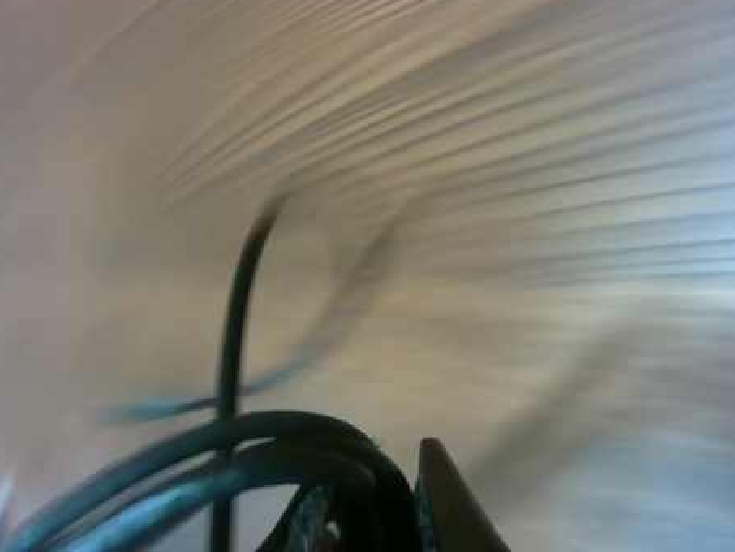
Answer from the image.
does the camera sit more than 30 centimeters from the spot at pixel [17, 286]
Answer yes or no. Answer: yes
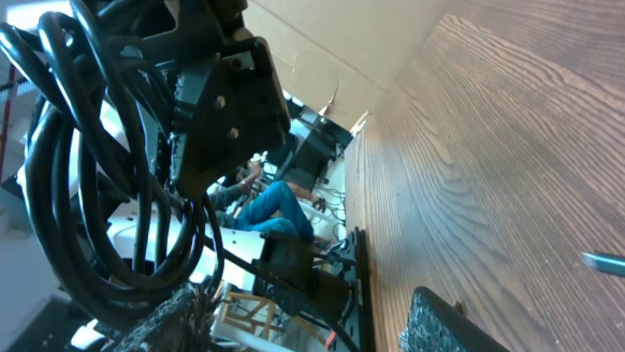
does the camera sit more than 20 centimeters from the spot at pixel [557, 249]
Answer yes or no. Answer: yes
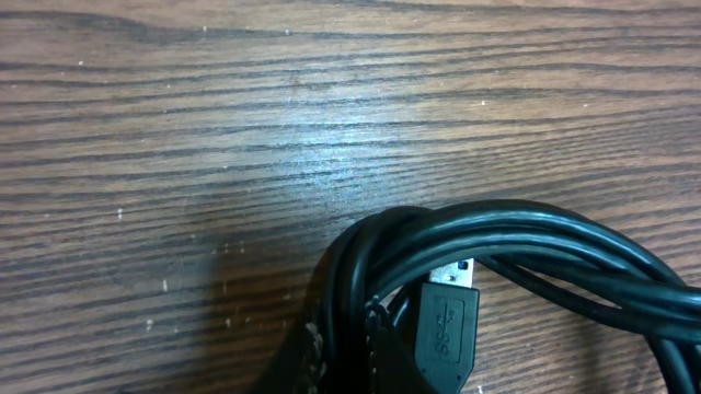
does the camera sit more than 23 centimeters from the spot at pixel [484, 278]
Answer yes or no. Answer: no
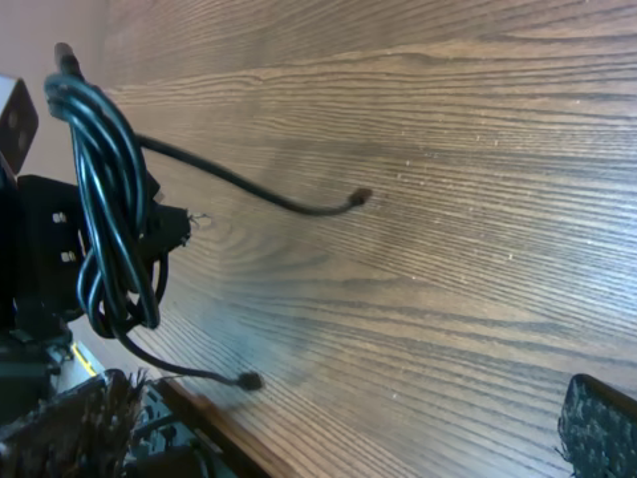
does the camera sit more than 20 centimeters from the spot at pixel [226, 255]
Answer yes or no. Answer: yes
